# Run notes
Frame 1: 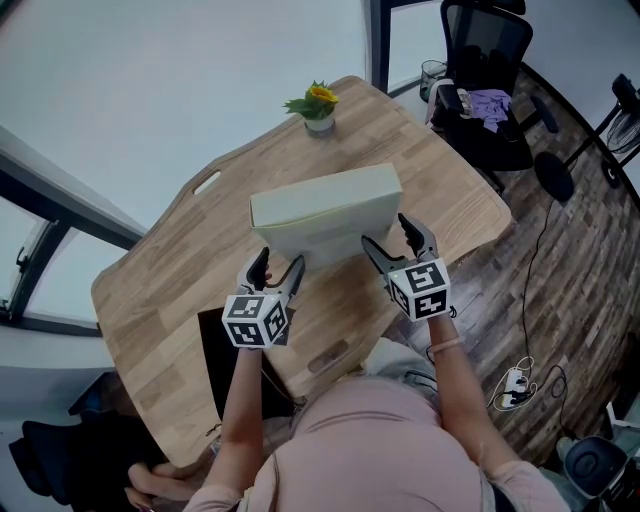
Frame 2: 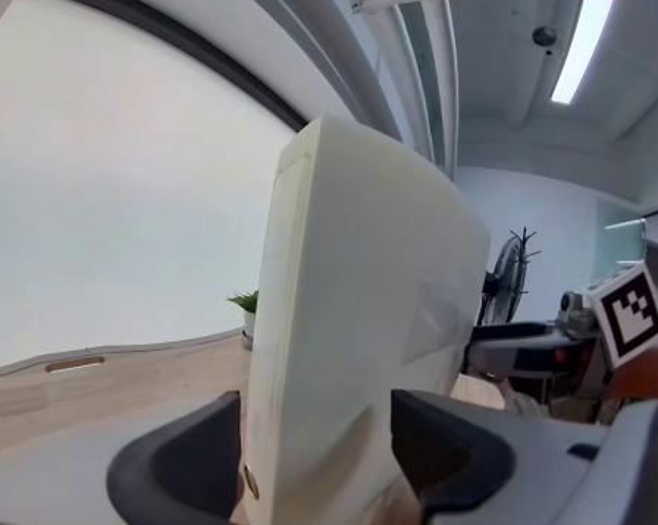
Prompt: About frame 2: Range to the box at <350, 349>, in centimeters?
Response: 9.1

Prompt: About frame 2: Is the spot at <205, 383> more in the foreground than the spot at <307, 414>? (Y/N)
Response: N

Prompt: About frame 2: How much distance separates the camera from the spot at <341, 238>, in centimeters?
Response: 8.3

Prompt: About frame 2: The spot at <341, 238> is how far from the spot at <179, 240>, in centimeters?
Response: 91.2

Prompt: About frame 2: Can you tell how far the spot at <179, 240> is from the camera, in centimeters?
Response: 77.3

